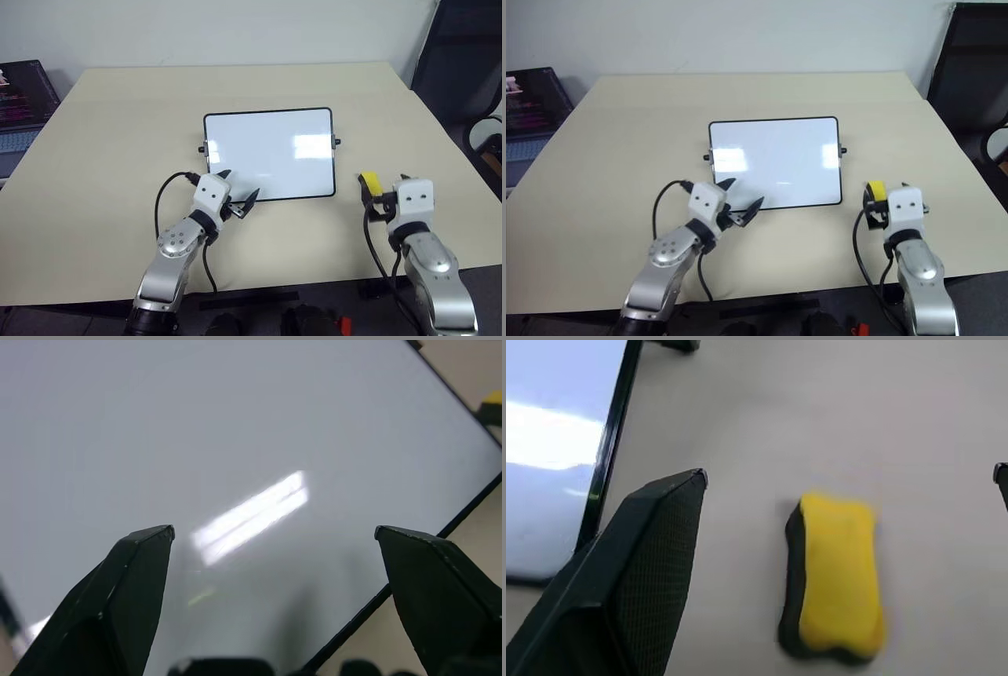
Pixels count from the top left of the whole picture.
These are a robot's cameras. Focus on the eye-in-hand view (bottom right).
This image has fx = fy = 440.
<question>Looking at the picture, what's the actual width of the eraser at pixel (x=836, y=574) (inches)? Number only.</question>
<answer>1.5</answer>
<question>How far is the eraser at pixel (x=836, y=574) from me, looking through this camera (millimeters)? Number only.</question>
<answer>177</answer>
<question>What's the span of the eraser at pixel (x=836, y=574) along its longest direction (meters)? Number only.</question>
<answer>0.067</answer>
